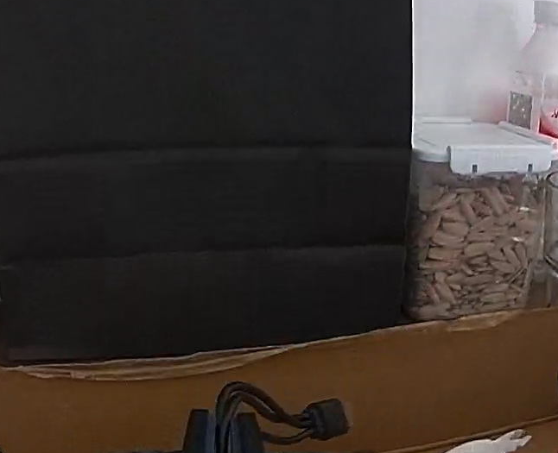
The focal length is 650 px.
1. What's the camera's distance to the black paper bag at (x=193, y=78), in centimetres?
About 36 centimetres
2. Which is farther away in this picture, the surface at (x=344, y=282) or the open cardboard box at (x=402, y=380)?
The surface at (x=344, y=282)
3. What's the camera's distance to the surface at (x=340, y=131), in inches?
About 15 inches
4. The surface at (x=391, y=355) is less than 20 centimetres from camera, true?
No
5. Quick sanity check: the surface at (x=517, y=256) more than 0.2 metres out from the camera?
Yes
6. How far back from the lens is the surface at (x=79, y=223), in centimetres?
About 37 centimetres
